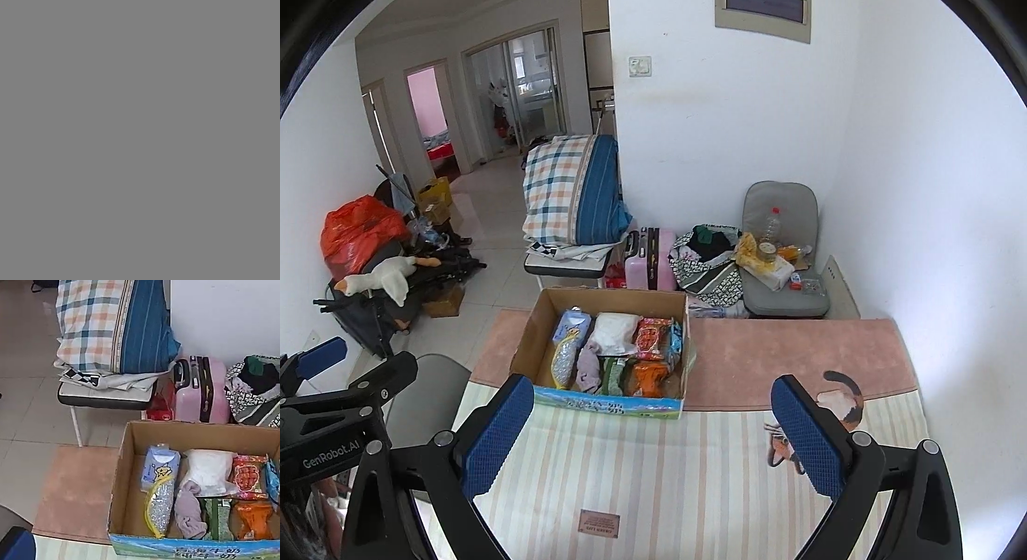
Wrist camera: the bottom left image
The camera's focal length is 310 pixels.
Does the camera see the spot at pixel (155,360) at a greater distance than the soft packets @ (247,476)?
Yes

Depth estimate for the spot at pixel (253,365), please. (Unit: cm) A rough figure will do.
128 centimeters

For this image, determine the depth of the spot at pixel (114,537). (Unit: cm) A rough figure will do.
45 centimeters

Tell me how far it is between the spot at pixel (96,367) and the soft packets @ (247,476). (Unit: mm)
853 millimeters

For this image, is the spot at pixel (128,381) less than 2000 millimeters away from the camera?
Yes

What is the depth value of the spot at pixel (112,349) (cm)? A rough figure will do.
122 centimeters

